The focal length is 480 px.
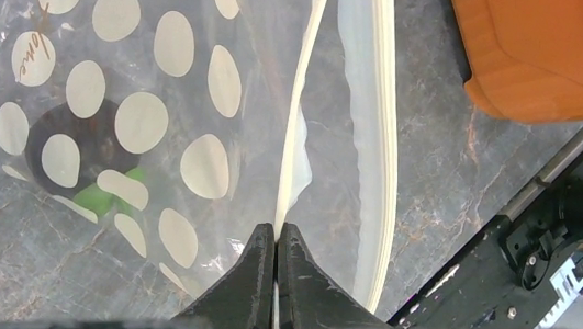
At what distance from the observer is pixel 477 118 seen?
46.1 centimetres

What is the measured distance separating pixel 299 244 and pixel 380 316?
12.38 inches

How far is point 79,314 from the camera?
0.311 m

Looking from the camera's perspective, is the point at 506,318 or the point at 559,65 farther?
the point at 506,318

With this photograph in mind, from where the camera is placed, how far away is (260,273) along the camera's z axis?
10.0 centimetres

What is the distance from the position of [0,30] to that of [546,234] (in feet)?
1.618

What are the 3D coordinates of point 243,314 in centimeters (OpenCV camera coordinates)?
(-0.8, 2.5, 7.9)

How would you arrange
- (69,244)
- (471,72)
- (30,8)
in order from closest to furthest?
(30,8)
(69,244)
(471,72)

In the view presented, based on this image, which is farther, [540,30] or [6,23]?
[540,30]

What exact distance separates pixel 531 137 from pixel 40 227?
456mm

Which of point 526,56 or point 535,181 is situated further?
point 535,181

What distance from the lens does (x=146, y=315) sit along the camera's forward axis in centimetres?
32.9

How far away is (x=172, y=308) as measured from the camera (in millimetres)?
337

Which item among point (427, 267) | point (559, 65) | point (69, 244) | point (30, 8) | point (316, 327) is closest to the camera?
point (316, 327)

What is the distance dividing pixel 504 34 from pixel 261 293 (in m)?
0.373

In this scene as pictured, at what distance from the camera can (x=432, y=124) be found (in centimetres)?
43.9

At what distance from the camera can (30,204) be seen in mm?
303

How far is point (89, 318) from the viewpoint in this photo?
0.314m

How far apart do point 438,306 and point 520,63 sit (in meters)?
0.221

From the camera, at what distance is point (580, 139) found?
520mm

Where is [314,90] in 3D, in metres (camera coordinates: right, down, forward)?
(0.019, -0.061, 0.392)

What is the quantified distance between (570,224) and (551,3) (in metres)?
0.237

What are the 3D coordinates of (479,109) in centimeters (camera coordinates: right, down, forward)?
(18.1, -5.3, 46.3)
